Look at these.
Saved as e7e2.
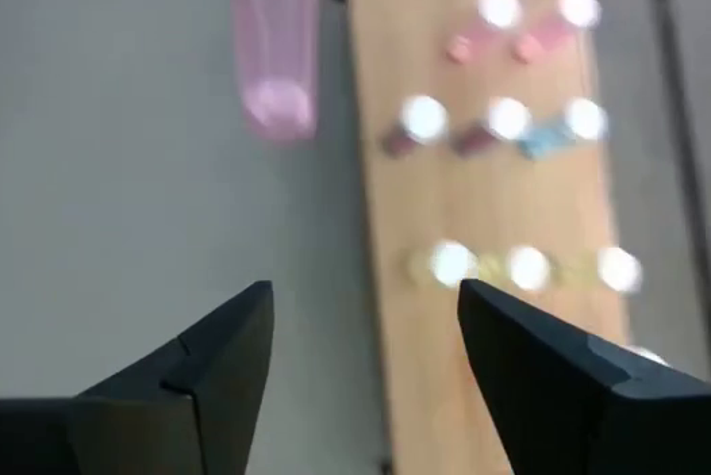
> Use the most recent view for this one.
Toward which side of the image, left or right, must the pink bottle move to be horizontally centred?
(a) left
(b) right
(a)
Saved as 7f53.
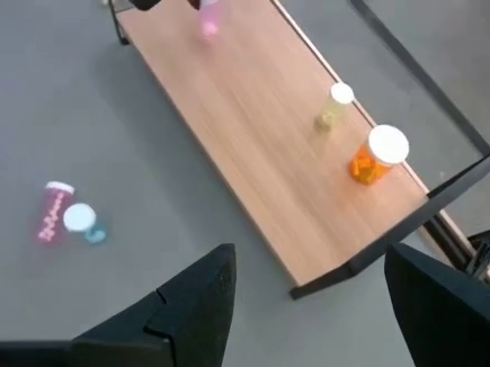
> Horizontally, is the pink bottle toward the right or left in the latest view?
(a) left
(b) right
(a)
